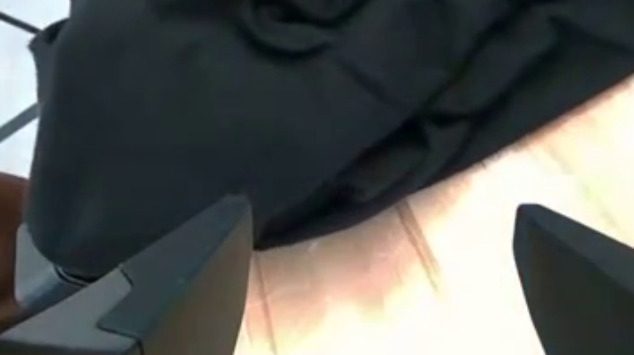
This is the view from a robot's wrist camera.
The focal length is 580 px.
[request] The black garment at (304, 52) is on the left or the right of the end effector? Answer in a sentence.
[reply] To bring the tool in line with the black garment at (304, 52), nudge it left.
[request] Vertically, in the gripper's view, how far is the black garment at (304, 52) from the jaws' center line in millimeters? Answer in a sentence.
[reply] In end-effector coordinates, the vertical delta from the gripper's pointing axis to the black garment at (304, 52) is 5 mm up.
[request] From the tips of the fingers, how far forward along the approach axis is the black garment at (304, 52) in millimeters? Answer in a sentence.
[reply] In the gripper's forward direction, the gap from the tips to the black garment at (304, 52) measures 121 mm.
